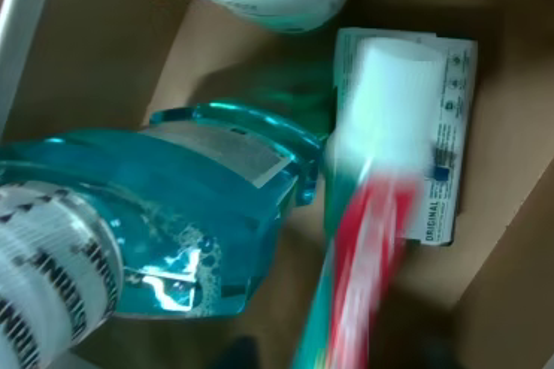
> Which sits closer to the frame's right border: the small packet @ column 453, row 142 or the teal bottle @ column 178, row 238?
The small packet
> A tight bounding box around the small packet @ column 453, row 142 must grow to also include the teal bottle @ column 178, row 238. Which side edge has to be pushed outward, the left or right one?
Left
> With y measured upward from the image's bottom edge, is the y of the teal bottle @ column 178, row 238 greater than the y of the small packet @ column 453, row 142?
No
> Trimming the image from the top edge downward, which of the small packet @ column 453, row 142 or the teal bottle @ column 178, row 238 stays visible longer?
The teal bottle
> A gripper starting at the camera moves straight at a fixed speed. Which of the small packet @ column 453, row 142 or the teal bottle @ column 178, row 238 takes less time to reach?
The teal bottle
